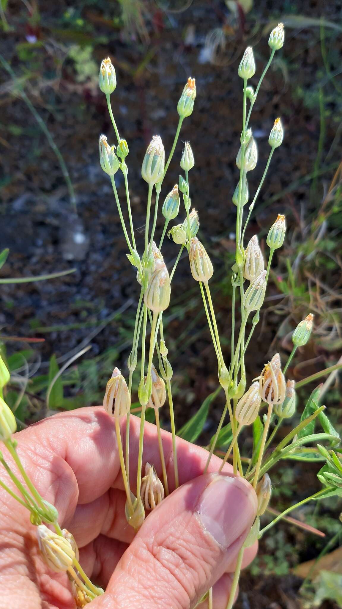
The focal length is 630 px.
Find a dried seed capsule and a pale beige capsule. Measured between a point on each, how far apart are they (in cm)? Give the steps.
Dried seed capsule: at (117, 395), depth ≈ 13.3 cm
Pale beige capsule: at (151, 488), depth ≈ 14.9 cm
Difference in the image plane ≈ 2.5 cm
Depth difference = 14.9 − 13.3 = 1.6 cm
Distance = √(difference in the image plane² + depth difference²) = √(2.5² + 1.6²) = 3.0 cm
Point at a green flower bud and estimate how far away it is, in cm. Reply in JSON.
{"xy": [154, 161], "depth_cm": 12.7}
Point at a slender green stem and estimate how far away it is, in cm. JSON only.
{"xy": [161, 452], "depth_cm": 14.9}
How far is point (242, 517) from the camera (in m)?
0.141
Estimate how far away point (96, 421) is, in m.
0.168
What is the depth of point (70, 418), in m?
0.164
